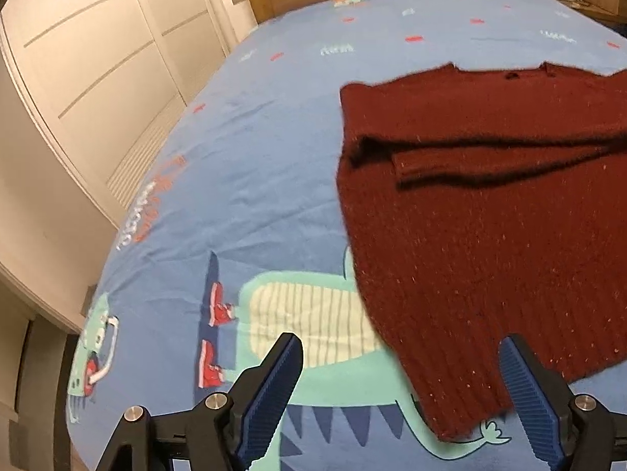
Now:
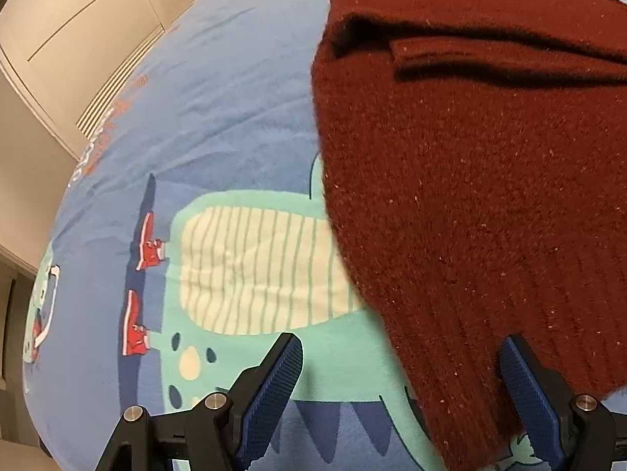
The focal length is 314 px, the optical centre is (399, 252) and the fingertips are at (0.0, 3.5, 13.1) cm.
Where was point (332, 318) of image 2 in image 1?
[364, 354]
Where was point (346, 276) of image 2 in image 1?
[372, 328]
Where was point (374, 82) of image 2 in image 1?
[382, 192]
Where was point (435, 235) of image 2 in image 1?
[426, 301]
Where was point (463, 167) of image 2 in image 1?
[443, 254]
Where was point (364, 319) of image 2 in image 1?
[384, 353]
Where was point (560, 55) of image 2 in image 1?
[519, 152]
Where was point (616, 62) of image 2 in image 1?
[566, 146]
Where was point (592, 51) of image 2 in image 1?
[544, 142]
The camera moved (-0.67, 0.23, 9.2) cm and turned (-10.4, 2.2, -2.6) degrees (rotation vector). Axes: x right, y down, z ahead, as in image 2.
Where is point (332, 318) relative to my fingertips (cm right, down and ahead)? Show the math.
Same point in image 1: (364, 354)
Lens distortion: too large to triangulate
Estimated depth: about 14.3 cm
Right of the camera = (x - centre x) * depth / focal length = (332 - 399) * 14.3 / 314 = -3.1 cm
Down from the camera = (y - centre y) * depth / focal length = (318 - 252) * 14.3 / 314 = 3.0 cm
Offset = (right, down, depth) - fingertips = (-3.1, 3.0, 14.3) - (0.0, 3.5, 13.1) = (-3.1, -0.5, 1.2) cm
Is that point where the fingertips would close? maybe
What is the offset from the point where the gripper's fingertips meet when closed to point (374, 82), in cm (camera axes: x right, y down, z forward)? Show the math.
Same point in image 1: (382, 192)
Lens distortion: too large to triangulate
Estimated depth: about 18.3 cm
Right of the camera: about -1.6 cm
Down from the camera: about -11.1 cm
Offset = (right, down, depth) - fingertips = (-1.6, -11.1, 18.3) - (0.0, 3.5, 13.1) = (-1.6, -14.6, 5.2) cm
Is that point where the fingertips would close? no
